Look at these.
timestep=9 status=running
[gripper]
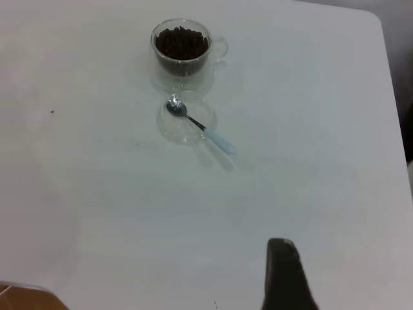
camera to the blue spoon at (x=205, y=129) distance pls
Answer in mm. 562 mm.
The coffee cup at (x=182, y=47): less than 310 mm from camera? No.
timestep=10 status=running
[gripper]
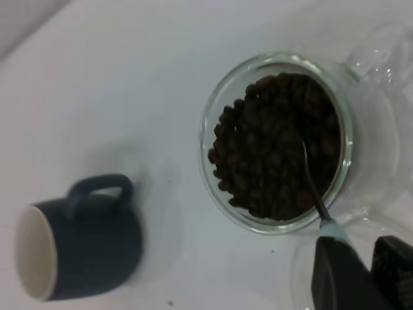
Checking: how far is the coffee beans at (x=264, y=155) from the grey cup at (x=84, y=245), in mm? 190 mm.
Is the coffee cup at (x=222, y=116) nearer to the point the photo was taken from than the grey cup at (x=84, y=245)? Yes.
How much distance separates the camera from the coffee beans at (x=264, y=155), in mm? 203 mm.
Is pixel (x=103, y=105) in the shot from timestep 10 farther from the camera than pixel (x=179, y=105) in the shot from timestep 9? No.
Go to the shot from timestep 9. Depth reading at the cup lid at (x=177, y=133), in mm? 558 mm.
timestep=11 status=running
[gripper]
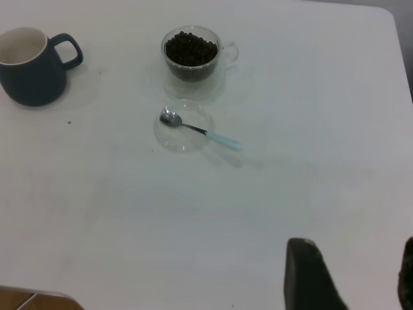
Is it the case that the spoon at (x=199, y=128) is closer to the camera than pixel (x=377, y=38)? Yes.
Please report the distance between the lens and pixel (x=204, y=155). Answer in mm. 548 mm.
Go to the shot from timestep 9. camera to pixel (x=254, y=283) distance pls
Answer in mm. 452 mm.
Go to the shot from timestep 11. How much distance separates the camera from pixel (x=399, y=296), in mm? 445 mm.
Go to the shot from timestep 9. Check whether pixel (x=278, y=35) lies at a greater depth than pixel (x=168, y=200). Yes.
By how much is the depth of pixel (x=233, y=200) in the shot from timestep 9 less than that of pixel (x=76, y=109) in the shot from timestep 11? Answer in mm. 85 mm.
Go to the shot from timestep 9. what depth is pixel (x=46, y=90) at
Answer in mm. 584 mm.
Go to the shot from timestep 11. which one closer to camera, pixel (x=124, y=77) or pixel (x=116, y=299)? Pixel (x=116, y=299).
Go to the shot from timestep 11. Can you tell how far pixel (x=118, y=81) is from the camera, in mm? 623 mm.
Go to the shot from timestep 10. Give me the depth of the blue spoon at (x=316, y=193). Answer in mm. 178 mm.
